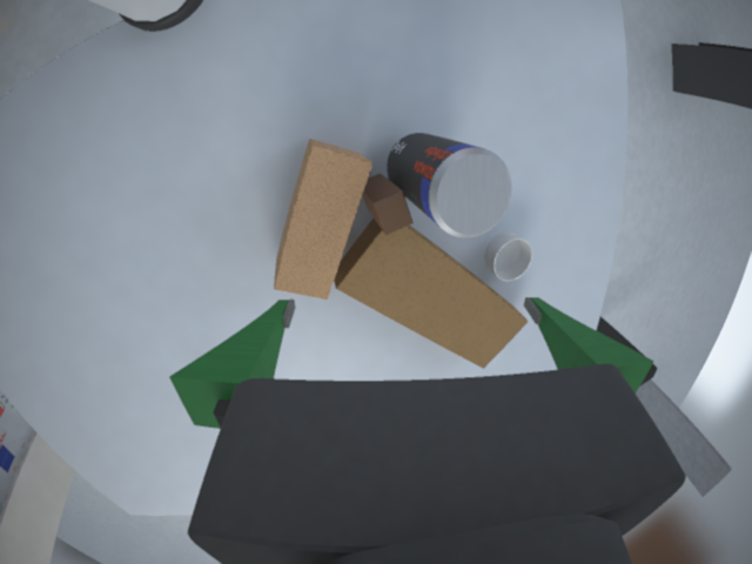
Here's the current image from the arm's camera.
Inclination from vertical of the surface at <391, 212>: 90 degrees
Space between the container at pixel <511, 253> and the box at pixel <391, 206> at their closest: 13.5 cm
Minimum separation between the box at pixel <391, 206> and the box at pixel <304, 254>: 0.7 cm
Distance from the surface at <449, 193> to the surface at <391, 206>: 5.6 cm
